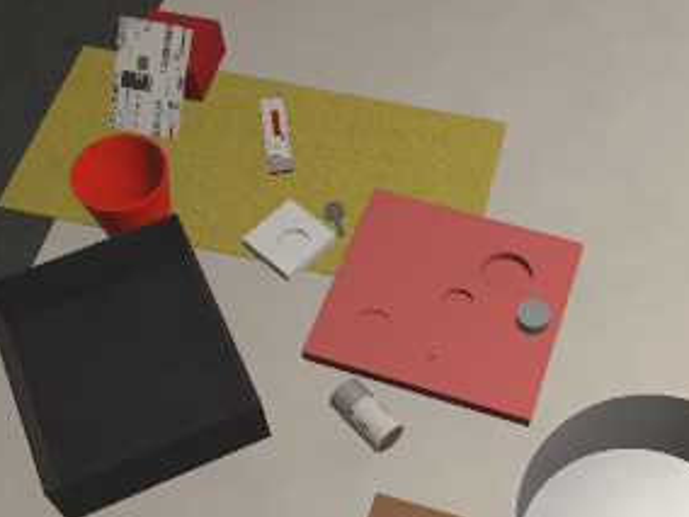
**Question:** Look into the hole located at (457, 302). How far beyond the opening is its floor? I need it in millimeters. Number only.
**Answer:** 7

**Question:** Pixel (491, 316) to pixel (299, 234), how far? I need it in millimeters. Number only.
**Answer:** 203

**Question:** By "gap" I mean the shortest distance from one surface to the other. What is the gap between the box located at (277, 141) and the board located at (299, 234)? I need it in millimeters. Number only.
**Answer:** 40

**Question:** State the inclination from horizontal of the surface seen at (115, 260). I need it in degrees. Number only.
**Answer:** 90

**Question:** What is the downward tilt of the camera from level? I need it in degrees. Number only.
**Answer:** 57

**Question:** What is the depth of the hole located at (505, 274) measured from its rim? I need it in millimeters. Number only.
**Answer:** 12

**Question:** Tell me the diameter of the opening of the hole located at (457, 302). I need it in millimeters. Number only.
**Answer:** 29

